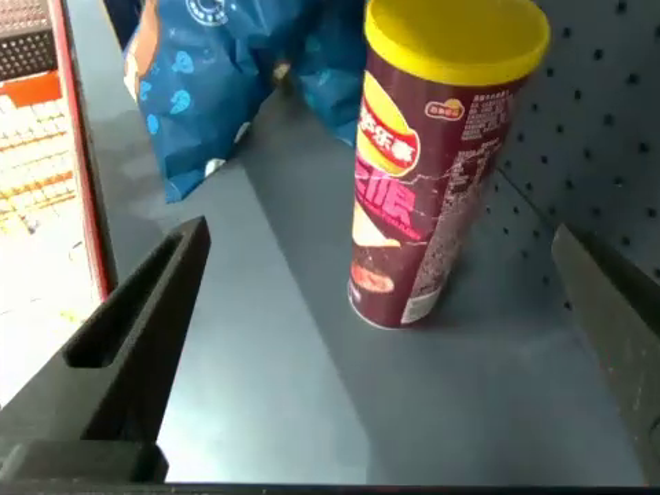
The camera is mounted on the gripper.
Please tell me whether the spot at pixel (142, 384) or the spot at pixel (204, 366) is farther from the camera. The farther one is the spot at pixel (204, 366).
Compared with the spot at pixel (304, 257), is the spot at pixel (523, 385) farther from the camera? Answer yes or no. no
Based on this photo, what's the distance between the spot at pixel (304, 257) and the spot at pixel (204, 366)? I'd say 11.2 cm.
